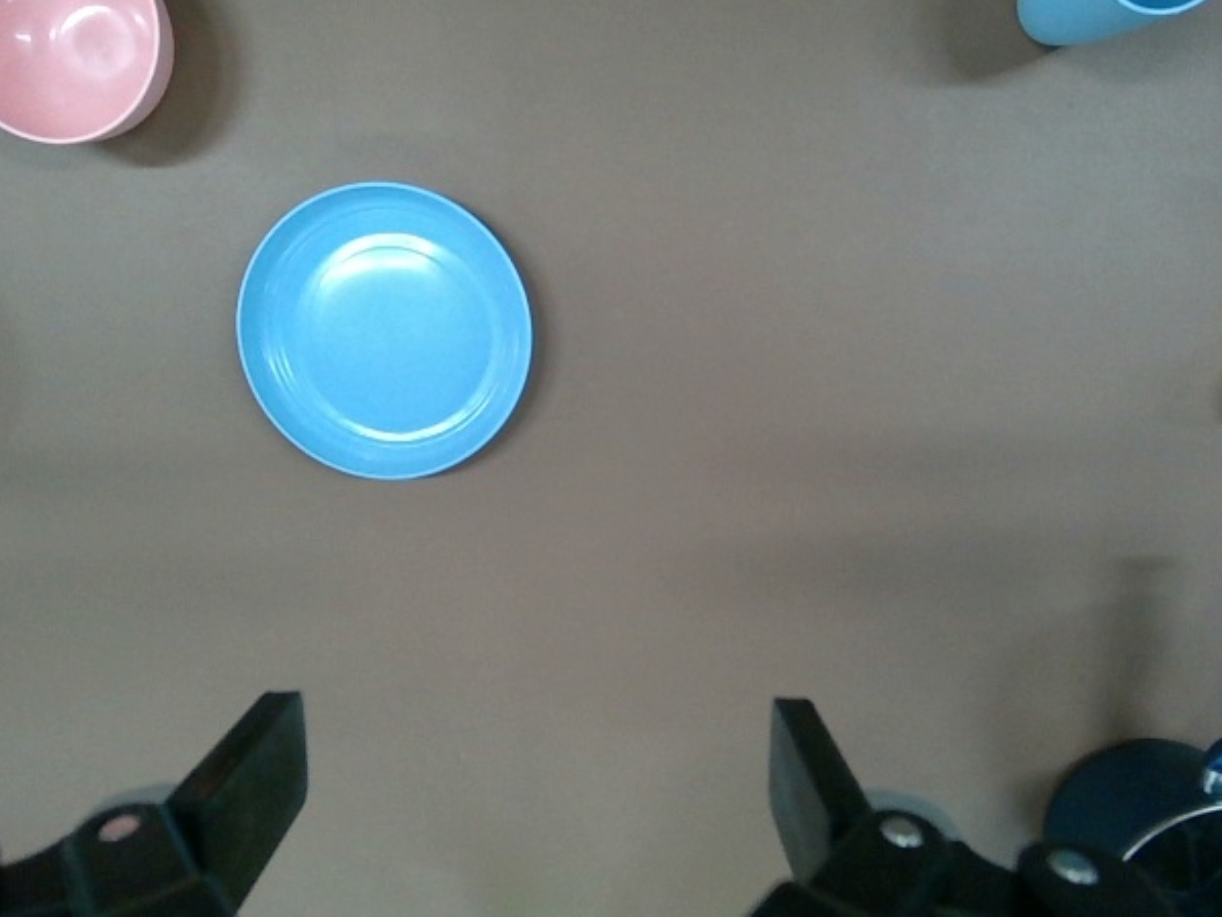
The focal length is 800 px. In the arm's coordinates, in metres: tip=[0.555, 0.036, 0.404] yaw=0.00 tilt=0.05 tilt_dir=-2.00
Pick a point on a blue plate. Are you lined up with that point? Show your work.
Blue plate: at (384, 329)
Spot straight below the gripper: (588, 420)
Offset right in the image ≈ -0.140 m
Offset up in the image ≈ 0.067 m
Image right, in the arm's axes = (cos(yaw), sin(yaw)) = (cos(0.00), sin(0.00)) = (1.000, 0.000)
Image up, in the arm's axes = (-sin(yaw), cos(yaw)) = (0.000, 1.000)
Move = offset right * image right + offset up * image up = -0.140 * (1.000, 0.000) + 0.067 * (0.000, 1.000) = (-0.140, 0.067) m
Goal = tip + move = (0.555, 0.036) + (-0.140, 0.067) = (0.415, 0.103) m
Length of the move = sqrt((-0.140)^2 + 0.067^2) = 0.155 m
Lined up (within 0.02 m)? 0.155 >= 0.02, so no
